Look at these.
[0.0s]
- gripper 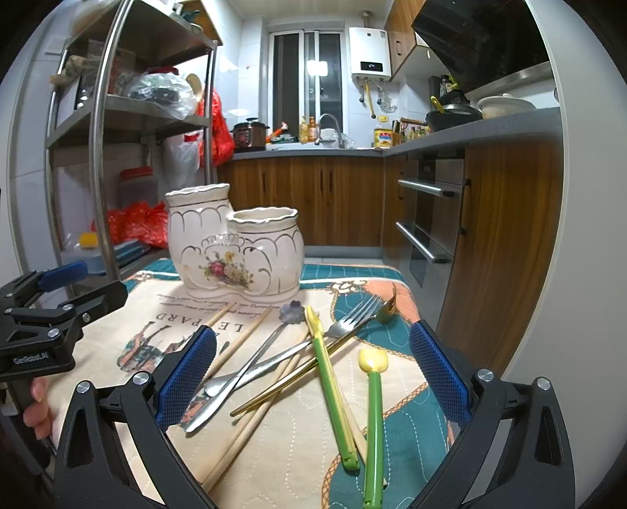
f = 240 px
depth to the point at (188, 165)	974 mm
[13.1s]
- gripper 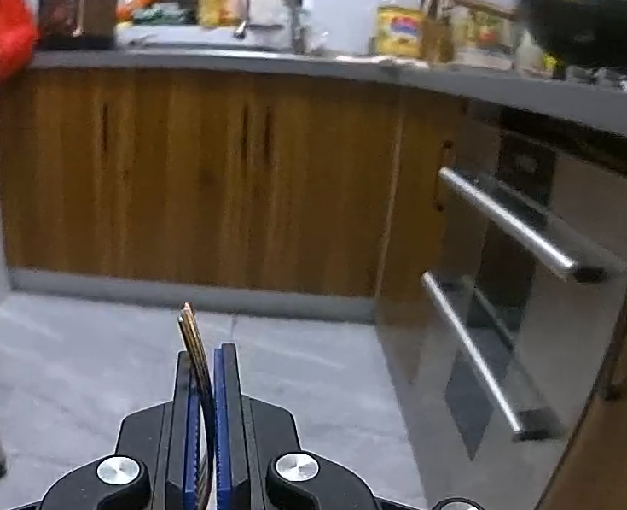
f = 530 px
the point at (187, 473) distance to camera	82 mm
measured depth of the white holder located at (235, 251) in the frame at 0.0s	249 mm
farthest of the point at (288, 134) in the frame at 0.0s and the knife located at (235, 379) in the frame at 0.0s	the point at (288, 134) in the frame at 0.0s
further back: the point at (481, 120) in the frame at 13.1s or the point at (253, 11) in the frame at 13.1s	the point at (253, 11) in the frame at 13.1s
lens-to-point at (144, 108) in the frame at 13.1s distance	1371 mm
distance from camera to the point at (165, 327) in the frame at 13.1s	1495 mm
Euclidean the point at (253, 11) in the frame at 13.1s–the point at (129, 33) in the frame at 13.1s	476 mm
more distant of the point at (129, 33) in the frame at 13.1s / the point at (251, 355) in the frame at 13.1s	the point at (129, 33) in the frame at 13.1s
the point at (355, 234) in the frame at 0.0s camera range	1703 mm
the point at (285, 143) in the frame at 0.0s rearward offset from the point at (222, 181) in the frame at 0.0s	403 mm
